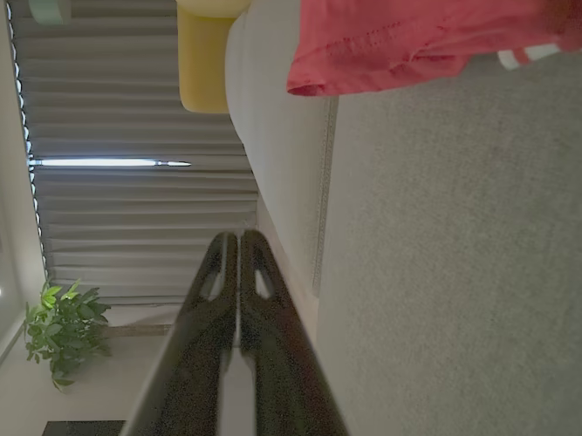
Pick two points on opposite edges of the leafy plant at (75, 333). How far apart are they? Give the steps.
Physical size ≈ 61.3 cm
Endpoints: (24, 335), (104, 332)
Size in pixels = √((104 − 24)² + (335 − 332)²) = 80 px
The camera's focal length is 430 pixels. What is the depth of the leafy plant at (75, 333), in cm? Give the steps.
Depth = focal length × physical size / size in pixels = 430 × 61.3 / 80 = 329.5 cm
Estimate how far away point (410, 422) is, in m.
0.23
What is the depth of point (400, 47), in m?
0.17
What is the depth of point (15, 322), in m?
4.06
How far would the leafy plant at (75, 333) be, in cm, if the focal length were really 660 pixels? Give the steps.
Depth = focal length × physical size / size in pixels = 660 × 61.3 / 80 = 505.7 cm
